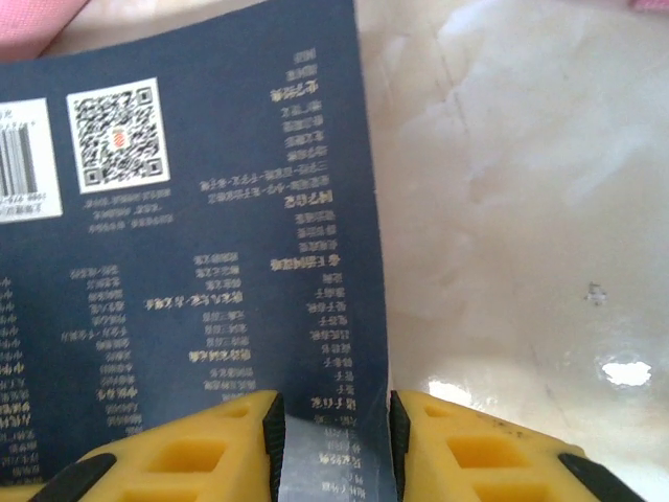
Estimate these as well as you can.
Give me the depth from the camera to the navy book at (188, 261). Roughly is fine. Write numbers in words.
ten centimetres
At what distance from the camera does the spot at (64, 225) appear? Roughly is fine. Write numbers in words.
eleven centimetres
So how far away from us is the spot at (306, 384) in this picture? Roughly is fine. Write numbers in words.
ten centimetres
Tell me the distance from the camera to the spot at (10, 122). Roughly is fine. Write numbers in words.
ten centimetres
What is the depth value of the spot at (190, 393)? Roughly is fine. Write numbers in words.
eleven centimetres
